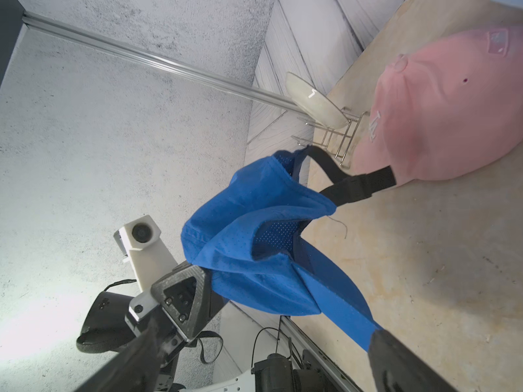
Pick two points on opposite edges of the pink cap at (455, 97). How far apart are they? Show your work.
True size ~ 13.6 cm
Edges: (434, 42), (482, 166)
Size in pixels = sqrt((482 - 434)**2 + (166 - 42)**2) = 133 px
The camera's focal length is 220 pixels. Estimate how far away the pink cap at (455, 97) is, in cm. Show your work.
Distance = focal length * true size / size in pixels = 220 * 13.6 / 133 = 22.5 cm
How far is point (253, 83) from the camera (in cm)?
74.8
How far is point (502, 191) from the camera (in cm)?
23.2
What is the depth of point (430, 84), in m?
0.23
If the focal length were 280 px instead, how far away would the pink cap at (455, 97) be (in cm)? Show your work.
Distance = focal length * true size / size in pixels = 280 * 13.6 / 133 = 28.6 cm
